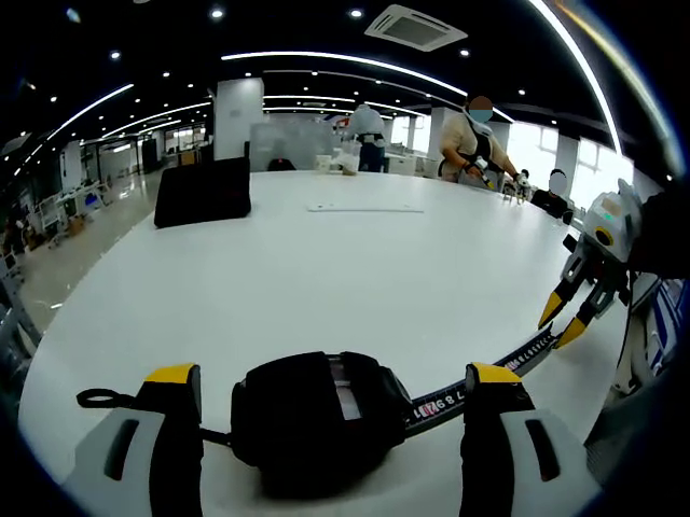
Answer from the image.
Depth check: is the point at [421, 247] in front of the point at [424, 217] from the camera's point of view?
yes
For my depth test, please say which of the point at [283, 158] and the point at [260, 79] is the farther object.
the point at [260, 79]
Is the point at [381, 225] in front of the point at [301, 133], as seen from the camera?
yes
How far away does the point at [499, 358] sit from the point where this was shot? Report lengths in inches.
7.1 in
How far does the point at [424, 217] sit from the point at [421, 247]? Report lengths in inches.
7.7 in
